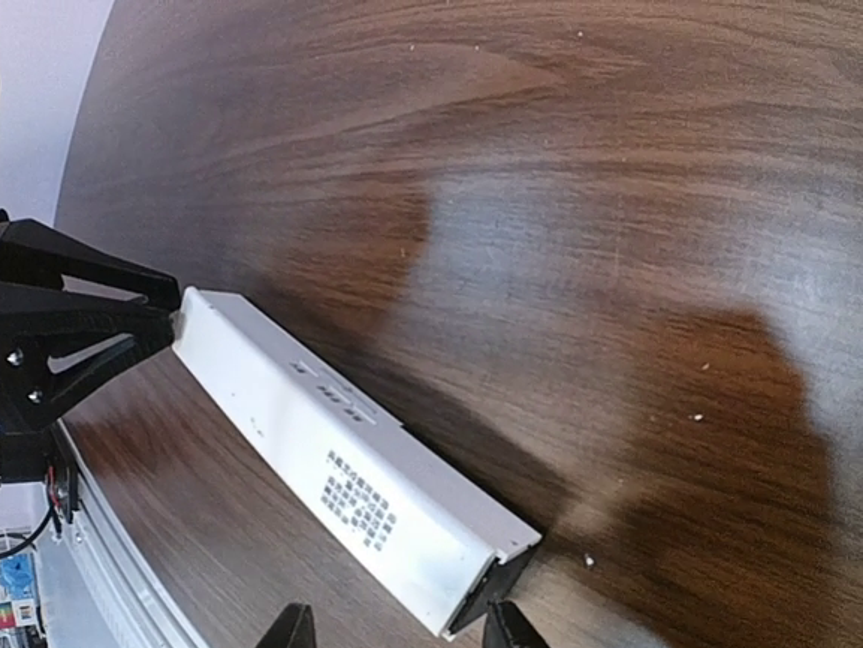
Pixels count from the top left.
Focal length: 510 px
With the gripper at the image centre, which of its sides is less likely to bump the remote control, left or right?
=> Right.
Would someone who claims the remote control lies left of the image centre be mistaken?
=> No.
